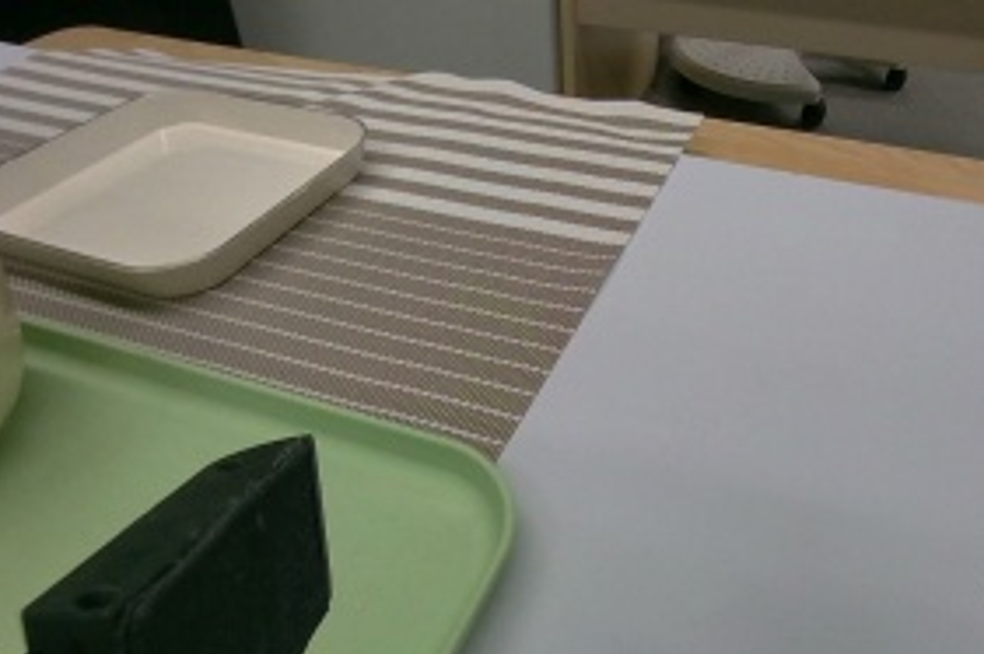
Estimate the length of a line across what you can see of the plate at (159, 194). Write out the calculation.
Physical span ≈ 15.6 cm
Opposite edges: (33, 262), (327, 115)
Span in the image = √((327 - 33)² + (262 - 115)²) = 329 px
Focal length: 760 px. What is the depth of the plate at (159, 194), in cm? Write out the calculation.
Distance from the camera = focal length · physical span / span in the image = 760 · 15.6 / 329 = 36.0 cm
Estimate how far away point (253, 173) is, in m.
0.383
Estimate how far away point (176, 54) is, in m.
0.552
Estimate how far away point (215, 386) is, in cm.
25.8
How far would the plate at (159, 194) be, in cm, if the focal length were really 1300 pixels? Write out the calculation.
Distance from the camera = focal length · physical span / span in the image = 1300 · 15.6 / 329 = 61.6 cm
